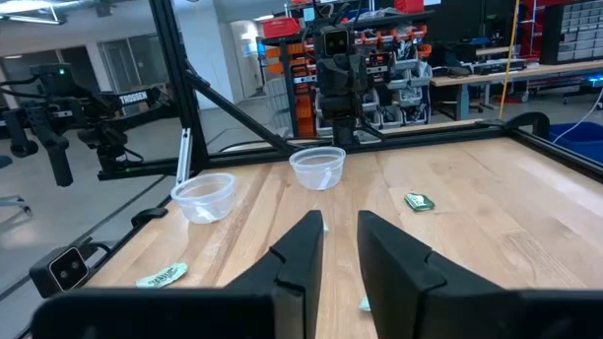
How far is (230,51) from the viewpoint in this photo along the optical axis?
5027 millimetres

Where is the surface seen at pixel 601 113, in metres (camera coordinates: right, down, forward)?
(2.872, -0.533, 2.961)

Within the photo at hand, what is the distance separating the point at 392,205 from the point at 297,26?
232.3cm

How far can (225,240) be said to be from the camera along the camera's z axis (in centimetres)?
46.0

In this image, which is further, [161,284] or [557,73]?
[557,73]

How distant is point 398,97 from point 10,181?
15.155 ft

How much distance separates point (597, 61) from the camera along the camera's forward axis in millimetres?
1974

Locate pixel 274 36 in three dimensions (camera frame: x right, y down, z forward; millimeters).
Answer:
(-219, -1071, 2564)

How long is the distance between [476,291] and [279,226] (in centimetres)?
43.0

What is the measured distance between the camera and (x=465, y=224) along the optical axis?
412 mm

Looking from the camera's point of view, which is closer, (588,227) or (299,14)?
(588,227)

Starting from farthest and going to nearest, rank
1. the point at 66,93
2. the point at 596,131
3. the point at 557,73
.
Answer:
1. the point at 596,131
2. the point at 557,73
3. the point at 66,93

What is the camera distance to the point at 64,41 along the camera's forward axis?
4690mm

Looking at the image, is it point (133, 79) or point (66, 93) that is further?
point (133, 79)

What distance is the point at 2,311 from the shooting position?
172.4 cm

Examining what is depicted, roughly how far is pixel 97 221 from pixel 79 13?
364.5cm

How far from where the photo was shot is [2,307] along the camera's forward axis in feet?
5.75

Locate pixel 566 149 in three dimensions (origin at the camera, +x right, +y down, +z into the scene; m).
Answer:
(0.466, -0.036, 0.545)

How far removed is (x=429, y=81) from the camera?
205.8 cm

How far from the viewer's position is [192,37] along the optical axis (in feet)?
16.14

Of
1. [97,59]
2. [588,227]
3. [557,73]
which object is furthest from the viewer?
[97,59]

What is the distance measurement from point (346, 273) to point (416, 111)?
207.2 centimetres

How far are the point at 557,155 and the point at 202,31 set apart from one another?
5239mm
